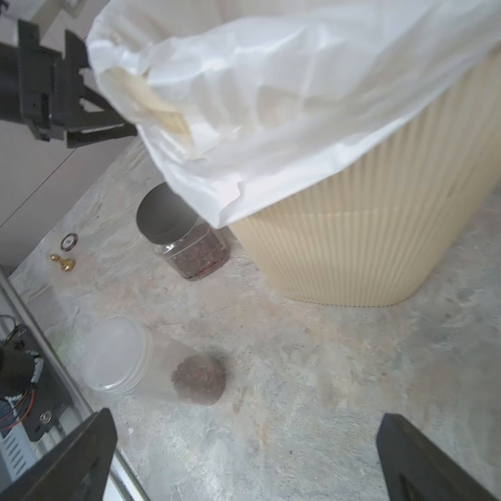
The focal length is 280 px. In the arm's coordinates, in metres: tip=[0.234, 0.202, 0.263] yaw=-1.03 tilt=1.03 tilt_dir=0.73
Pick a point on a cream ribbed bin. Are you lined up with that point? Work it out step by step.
Cream ribbed bin: at (350, 244)
Where the gripper would land, going straight down: (317, 439)
Offset right in the image ≈ 0.054 m
Offset up in the image ≈ 0.118 m
Image right, in the arm's axes = (cos(yaw), sin(yaw)) = (cos(-1.03), sin(-1.03)) = (0.515, -0.857)
Image up, in the arm's axes = (-sin(yaw), cos(yaw)) = (0.857, 0.515)
Move = offset right * image right + offset up * image up = 0.054 * (0.515, -0.857) + 0.118 * (0.857, 0.515) = (0.129, 0.014) m
Target = tip + move = (0.234, 0.202) + (0.129, 0.014) = (0.363, 0.216) m
Length of the move = sqrt(0.129^2 + 0.014^2) = 0.130 m
Lined up (within 0.02 m)? 0.130 >= 0.02, so no
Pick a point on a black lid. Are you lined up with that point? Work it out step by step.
Black lid: at (158, 228)
Where the gripper would land, going straight down: (317, 439)
Offset right in the image ≈ -0.161 m
Offset up in the image ≈ 0.214 m
Image right, in the arm's axes = (cos(yaw), sin(yaw)) = (cos(-1.03), sin(-1.03)) = (0.515, -0.857)
Image up, in the arm's axes = (-sin(yaw), cos(yaw)) = (0.857, 0.515)
Move = offset right * image right + offset up * image up = -0.161 * (0.515, -0.857) + 0.214 * (0.857, 0.515) = (0.100, 0.248) m
Target = tip + move = (0.234, 0.202) + (0.100, 0.248) = (0.334, 0.450) m
Length of the move = sqrt(0.100^2 + 0.248^2) = 0.267 m
Lined up (within 0.02 m)? 0.267 >= 0.02, so no
